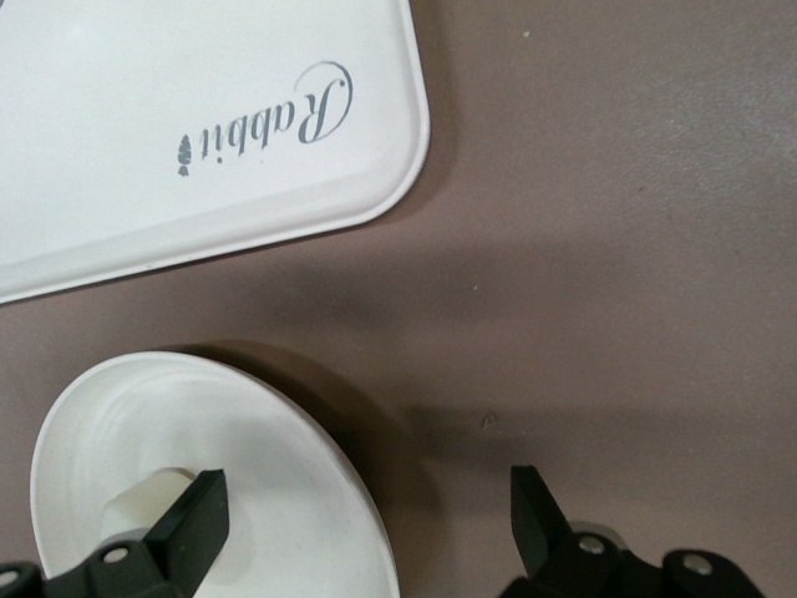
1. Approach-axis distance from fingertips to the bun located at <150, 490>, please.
60 millimetres more.
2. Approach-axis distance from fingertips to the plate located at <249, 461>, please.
59 millimetres more.
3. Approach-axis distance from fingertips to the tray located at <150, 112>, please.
64 millimetres more.
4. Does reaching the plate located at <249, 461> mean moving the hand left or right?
My answer: left.
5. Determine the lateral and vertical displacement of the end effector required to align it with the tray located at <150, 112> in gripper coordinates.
Shift 99 millimetres left and 136 millimetres up.
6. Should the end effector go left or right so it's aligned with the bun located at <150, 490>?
Left, no doubt.
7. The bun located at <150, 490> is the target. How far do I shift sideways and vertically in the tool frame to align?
Go 108 millimetres left and 37 millimetres down.
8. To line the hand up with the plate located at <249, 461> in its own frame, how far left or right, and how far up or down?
Move 60 millimetres left and 22 millimetres down.
